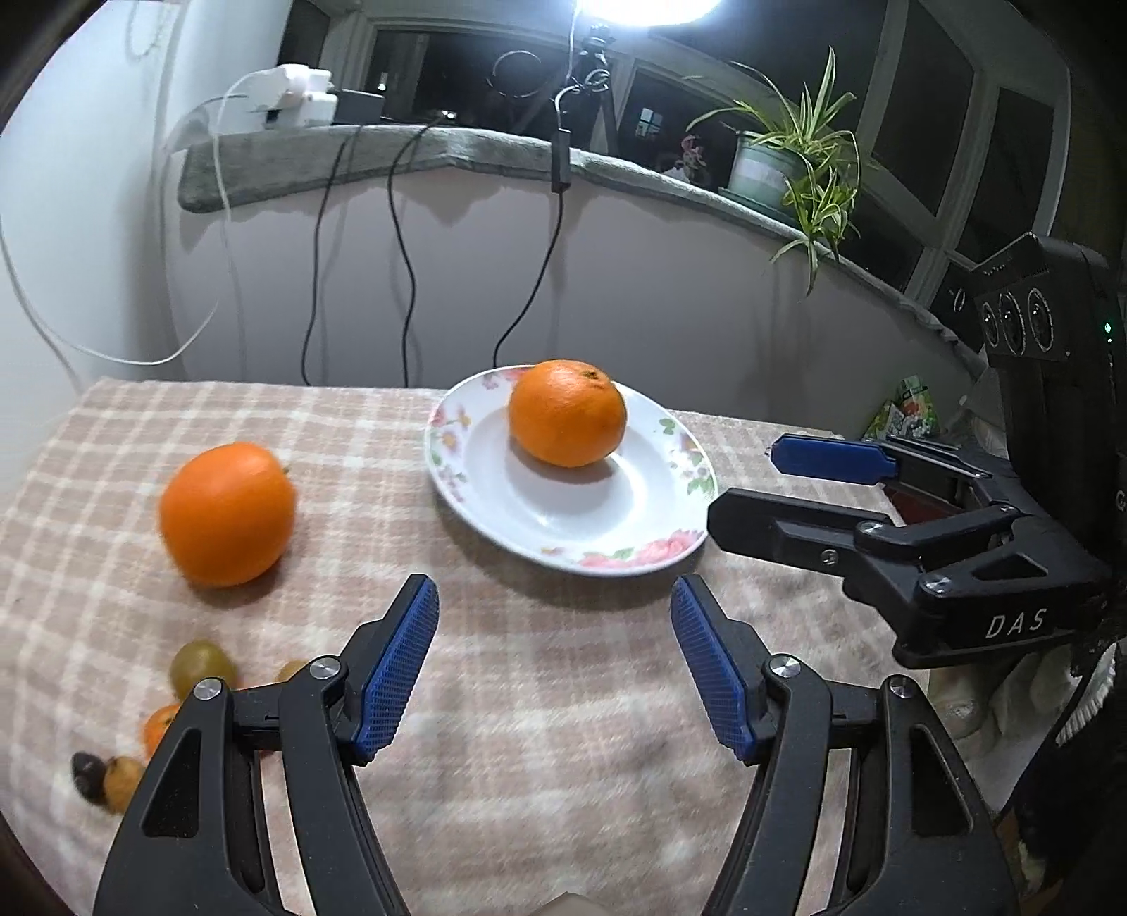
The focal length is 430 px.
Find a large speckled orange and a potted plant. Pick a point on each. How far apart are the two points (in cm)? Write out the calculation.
Large speckled orange: pixel (565, 405), depth ~ 24.2 cm
Potted plant: pixel (796, 170), depth ~ 39.7 cm
Difference across the image ~ 46.8 cm
Depth difference = 39.7 - 24.2 = 15.5 cm
Total distance = sqrt(difference across the image**2 + depth difference**2) = sqrt(46.8**2 + 15.5**2) = 49.3 cm
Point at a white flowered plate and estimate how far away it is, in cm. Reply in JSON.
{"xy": [632, 513], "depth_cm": 26.1}
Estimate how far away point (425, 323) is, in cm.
45.5
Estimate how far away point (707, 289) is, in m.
0.481
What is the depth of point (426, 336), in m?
0.466
